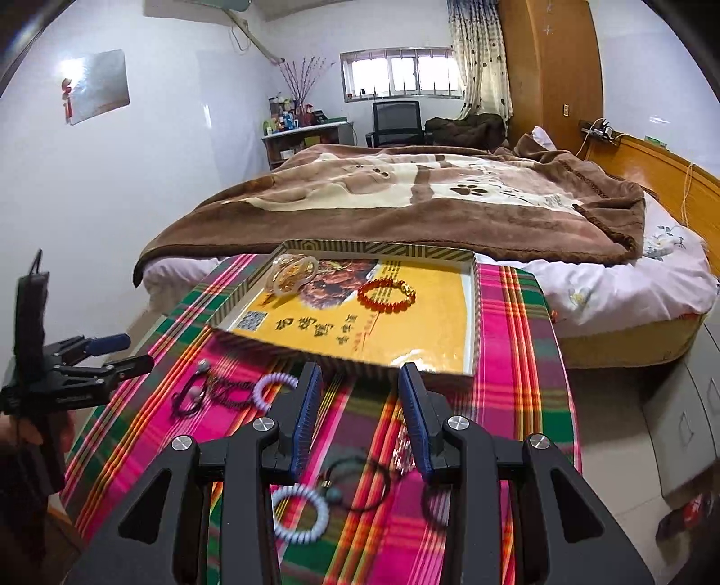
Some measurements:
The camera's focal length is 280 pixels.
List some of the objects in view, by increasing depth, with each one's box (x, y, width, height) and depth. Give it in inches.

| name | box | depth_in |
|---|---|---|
| black cord bracelet | [319, 456, 73, 57] | 7.5 |
| black cord bracelet | [171, 371, 36, 47] | 10.7 |
| red beaded bracelet | [358, 278, 58, 35] | 14.1 |
| brown blanket | [134, 135, 510, 151] | 30.5 |
| black office chair | [366, 100, 60, 48] | 83.3 |

